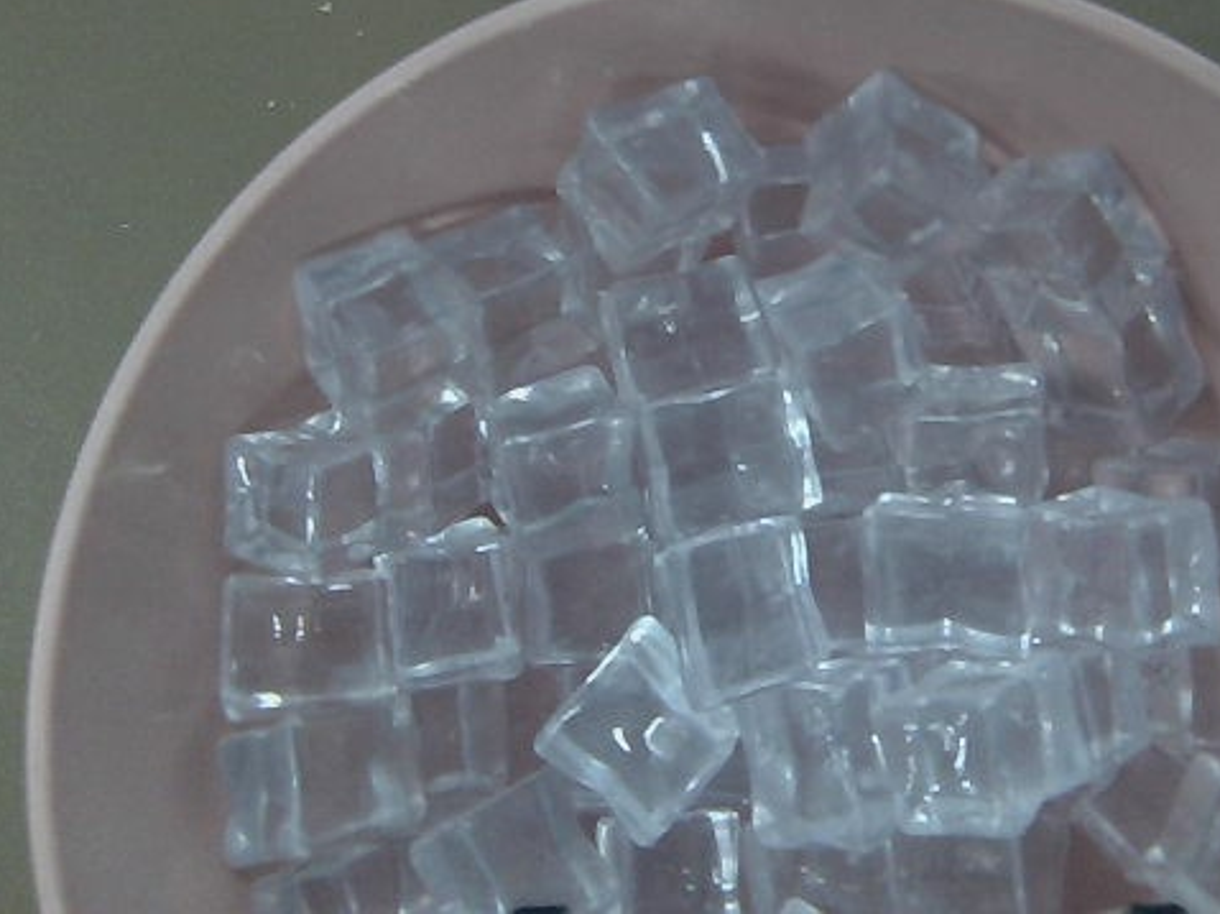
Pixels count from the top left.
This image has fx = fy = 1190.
| the ice at (728, 588) grasp width | 2.3 centimetres. |
| the ice at (728, 588) camera distance | 18.5 centimetres. |
